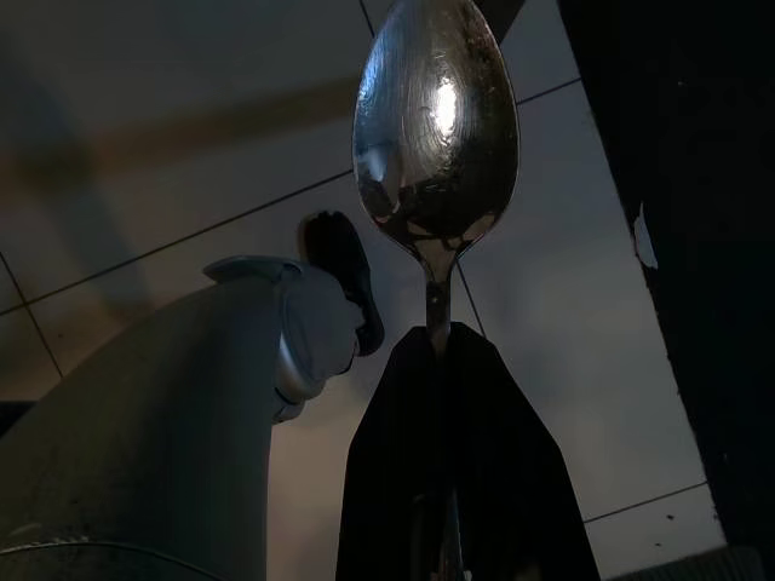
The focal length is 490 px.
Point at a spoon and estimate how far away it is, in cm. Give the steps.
Location: (437, 120)
Endpoints: (357, 179), (514, 179)
Size in pixels = 514 − 357 = 157 px
Real size ≈ 3.6 cm
Distance = focal length × real size ÷ size in pixels = 490 × 3.6 ÷ 157 = 11.2 cm
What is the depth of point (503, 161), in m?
0.110
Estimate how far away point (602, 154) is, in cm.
60.1
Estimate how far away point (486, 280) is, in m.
0.633
